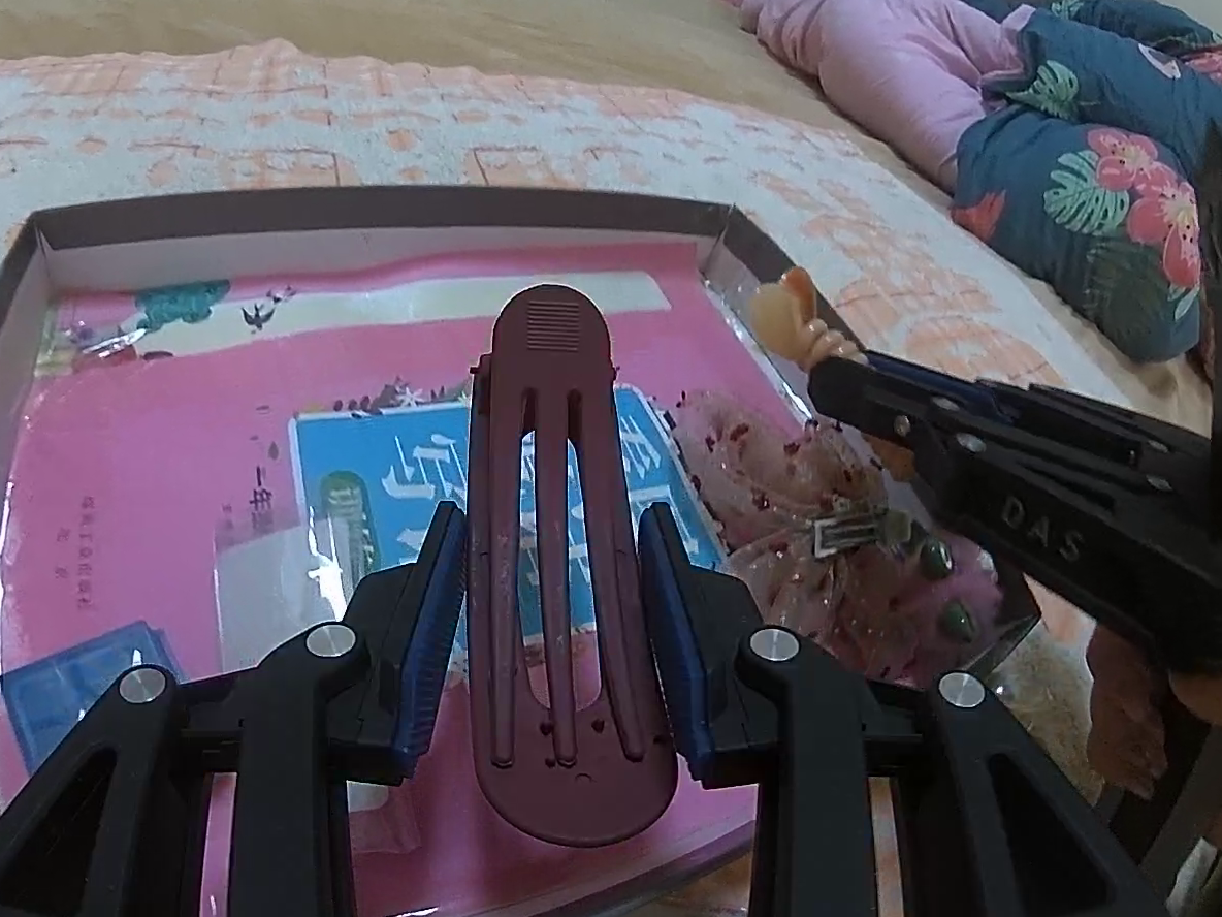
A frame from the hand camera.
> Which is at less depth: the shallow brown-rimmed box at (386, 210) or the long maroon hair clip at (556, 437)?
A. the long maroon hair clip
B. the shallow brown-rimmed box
A
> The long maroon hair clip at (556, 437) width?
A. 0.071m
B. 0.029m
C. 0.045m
B
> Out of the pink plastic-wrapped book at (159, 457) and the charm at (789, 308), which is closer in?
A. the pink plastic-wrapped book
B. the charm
A
